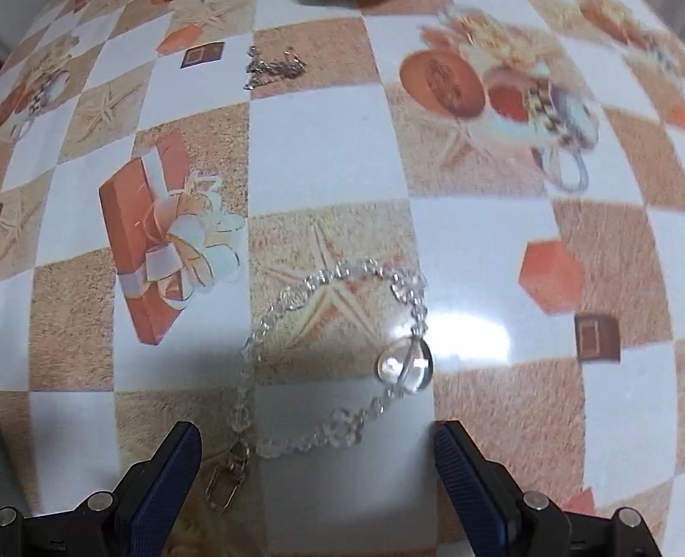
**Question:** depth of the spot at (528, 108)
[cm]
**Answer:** Around 15.2 cm.

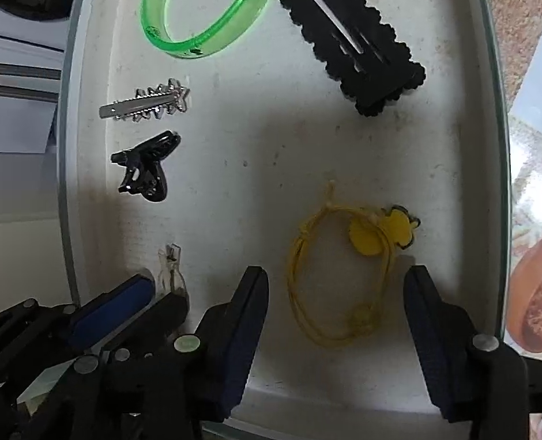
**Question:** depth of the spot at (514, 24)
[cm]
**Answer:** Around 9.4 cm.

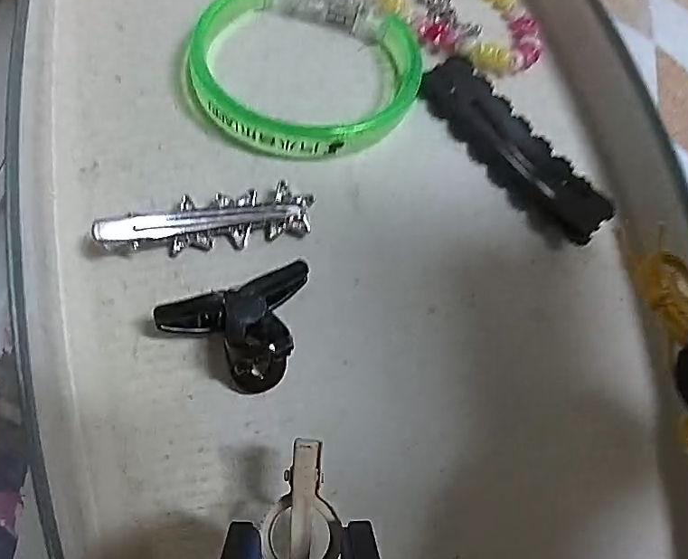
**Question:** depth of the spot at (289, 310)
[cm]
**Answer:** Around 15.8 cm.

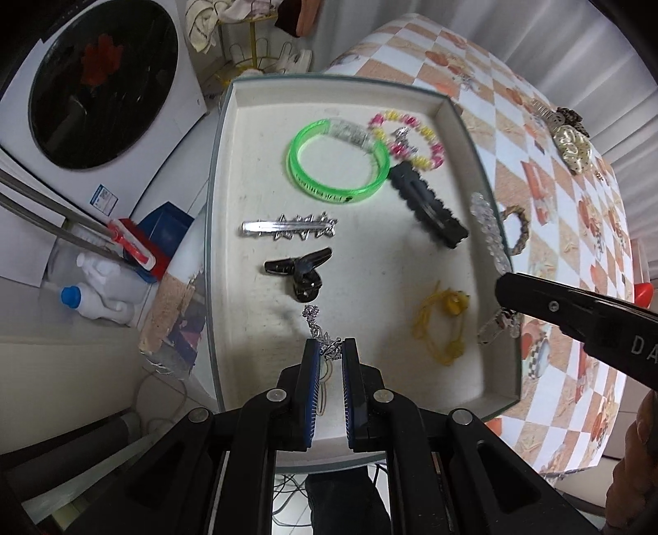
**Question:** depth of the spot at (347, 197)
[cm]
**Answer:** Around 17.0 cm.

